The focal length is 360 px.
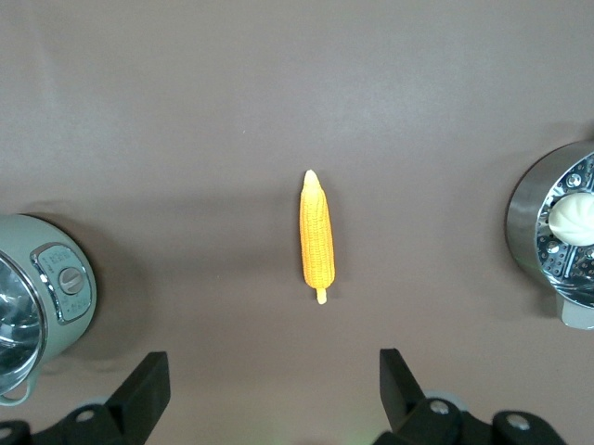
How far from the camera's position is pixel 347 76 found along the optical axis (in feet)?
1.708

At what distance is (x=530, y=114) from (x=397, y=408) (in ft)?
1.783

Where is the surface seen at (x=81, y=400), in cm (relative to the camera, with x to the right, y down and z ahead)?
(-41.6, 33.6, 67.8)

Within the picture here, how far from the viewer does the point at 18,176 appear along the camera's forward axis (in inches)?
22.95

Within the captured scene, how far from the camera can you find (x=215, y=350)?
0.637 m

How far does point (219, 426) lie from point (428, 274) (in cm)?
47.9

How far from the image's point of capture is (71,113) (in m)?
0.556

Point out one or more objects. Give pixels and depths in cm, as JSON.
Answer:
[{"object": "pot", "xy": [56, 296], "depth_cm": 50.4}]

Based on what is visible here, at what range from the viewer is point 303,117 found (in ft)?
1.762

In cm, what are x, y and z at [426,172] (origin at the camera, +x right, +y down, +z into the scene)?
(19.3, -7.8, 54.5)

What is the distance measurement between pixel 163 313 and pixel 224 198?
23.5 cm

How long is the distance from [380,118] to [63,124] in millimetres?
492

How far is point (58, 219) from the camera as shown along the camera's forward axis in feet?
1.956

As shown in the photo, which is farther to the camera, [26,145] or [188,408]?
[188,408]

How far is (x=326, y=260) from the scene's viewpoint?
55.0 cm

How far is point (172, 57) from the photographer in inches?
20.80

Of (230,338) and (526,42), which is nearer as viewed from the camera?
(526,42)

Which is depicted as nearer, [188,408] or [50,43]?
[50,43]
